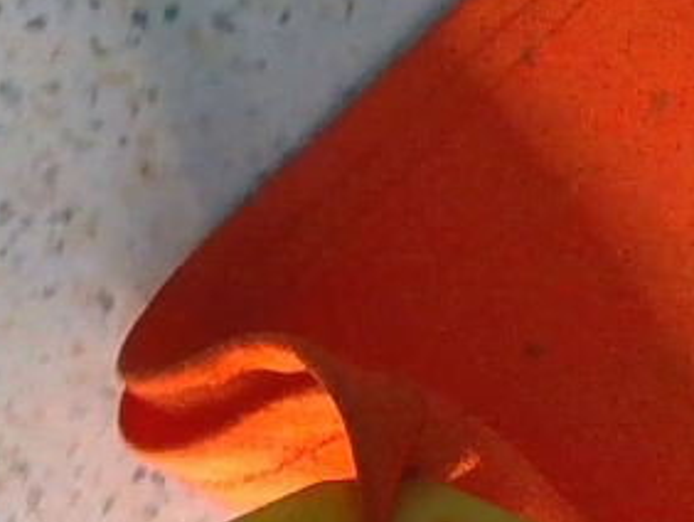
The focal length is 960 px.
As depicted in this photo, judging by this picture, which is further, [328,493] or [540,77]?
[540,77]

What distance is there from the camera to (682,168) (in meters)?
0.167

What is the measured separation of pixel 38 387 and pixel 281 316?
40 millimetres

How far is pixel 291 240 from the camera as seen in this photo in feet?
0.506

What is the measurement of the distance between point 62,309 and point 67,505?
34 mm

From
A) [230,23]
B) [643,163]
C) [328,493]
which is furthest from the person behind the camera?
[643,163]

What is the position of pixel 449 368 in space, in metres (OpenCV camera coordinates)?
(0.018, 0.018, 0.167)

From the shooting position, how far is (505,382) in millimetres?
171

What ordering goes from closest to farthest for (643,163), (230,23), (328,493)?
(328,493), (230,23), (643,163)

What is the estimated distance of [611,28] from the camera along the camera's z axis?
156 mm

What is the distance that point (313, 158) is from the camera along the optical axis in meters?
0.151

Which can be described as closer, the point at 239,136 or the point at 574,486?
the point at 239,136

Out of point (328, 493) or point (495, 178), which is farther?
point (495, 178)

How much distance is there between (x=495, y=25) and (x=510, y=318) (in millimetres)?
51

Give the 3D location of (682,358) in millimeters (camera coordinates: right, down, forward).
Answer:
(63, 18, 179)

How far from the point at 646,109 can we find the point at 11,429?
11.7cm

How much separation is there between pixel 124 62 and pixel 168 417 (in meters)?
0.055

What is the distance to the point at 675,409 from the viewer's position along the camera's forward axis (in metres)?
0.182

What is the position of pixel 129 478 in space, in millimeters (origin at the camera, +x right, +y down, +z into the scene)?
(-36, 35, 160)

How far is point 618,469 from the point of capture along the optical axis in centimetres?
18.3

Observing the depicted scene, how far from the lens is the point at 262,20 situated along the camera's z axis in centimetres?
14.4

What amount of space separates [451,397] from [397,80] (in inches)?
2.22

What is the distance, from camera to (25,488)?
0.514ft
